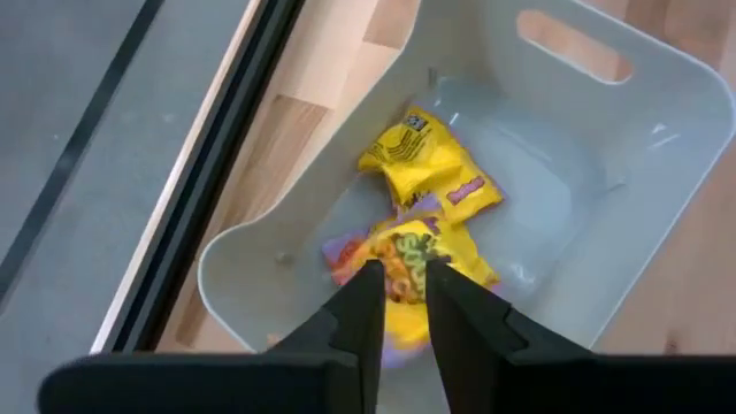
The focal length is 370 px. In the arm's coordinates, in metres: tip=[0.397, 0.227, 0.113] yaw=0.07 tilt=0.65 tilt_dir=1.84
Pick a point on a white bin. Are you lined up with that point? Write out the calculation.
White bin: pixel (599, 150)
Where the gripper would land if lowered straight down: (416, 293)
Offset right in the image ≈ 0.106 m
Offset up in the image ≈ 0.079 m
Image right, in the arm's axes = (cos(yaw), sin(yaw)) = (cos(0.07), sin(0.07)) = (0.998, 0.070)
Image up, in the arm's axes = (-sin(yaw), cos(yaw)) = (-0.070, 0.998)
Move = offset right × image right + offset up × image up = 0.106 × (0.998, 0.070) + 0.079 × (-0.070, 0.998) = (0.100, 0.086) m
New position = tip + move = (0.397, 0.227) + (0.100, 0.086) = (0.497, 0.313) m
Distance to move = √(0.100² + 0.086²) = 0.132 m
Lined up (within 0.02 m)? 0.132 ≥ 0.02, so no
